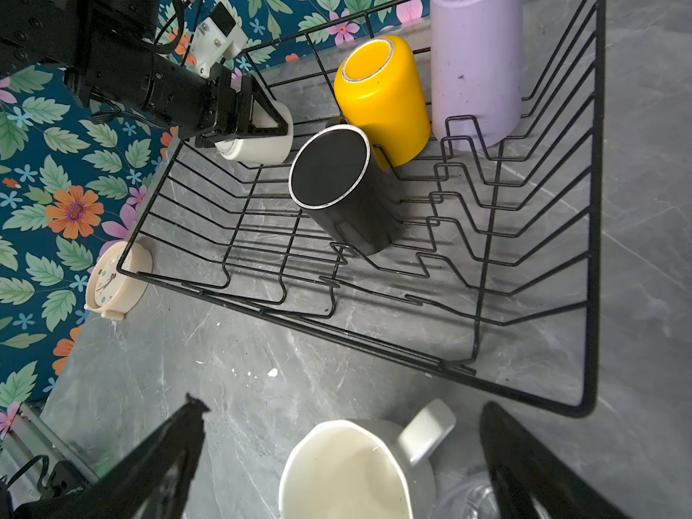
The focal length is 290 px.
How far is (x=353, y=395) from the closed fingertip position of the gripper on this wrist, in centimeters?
21.4

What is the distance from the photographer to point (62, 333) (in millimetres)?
592

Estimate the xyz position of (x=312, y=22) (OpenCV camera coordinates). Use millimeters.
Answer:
(-62, -412, 525)

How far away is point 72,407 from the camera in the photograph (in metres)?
0.481

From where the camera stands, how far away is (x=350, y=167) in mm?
233

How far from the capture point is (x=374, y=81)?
0.830 ft

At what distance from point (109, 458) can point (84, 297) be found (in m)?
0.369

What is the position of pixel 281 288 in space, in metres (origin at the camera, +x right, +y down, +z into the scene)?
(-0.084, 0.035, 0.380)

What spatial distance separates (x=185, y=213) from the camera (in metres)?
0.538

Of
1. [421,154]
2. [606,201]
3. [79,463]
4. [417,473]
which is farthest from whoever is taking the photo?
[79,463]

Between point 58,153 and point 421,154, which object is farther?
point 58,153

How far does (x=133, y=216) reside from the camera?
689mm

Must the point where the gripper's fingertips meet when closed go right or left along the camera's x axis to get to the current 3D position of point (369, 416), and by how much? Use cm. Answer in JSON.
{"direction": "right", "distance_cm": 2.6}

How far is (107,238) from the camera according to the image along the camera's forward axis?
64.8cm

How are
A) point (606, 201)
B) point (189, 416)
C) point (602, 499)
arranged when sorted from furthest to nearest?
point (606, 201) → point (189, 416) → point (602, 499)

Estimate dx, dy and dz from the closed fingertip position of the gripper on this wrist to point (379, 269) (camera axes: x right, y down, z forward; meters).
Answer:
(0.039, -0.038, 0.206)

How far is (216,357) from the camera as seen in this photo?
1.266 ft

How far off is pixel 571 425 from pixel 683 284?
12.9 cm

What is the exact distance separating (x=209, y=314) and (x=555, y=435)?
0.405 m

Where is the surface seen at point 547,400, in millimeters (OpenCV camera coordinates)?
(95, 62, 142)

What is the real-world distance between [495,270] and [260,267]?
290 mm

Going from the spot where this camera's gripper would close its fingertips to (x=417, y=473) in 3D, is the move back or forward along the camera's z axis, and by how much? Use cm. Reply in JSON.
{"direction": "forward", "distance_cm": 8.1}

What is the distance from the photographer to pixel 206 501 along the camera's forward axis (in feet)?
1.056

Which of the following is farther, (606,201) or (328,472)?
(606,201)

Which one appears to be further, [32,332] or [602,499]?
[32,332]

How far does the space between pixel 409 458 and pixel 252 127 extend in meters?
0.346

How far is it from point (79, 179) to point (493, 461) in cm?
82.0
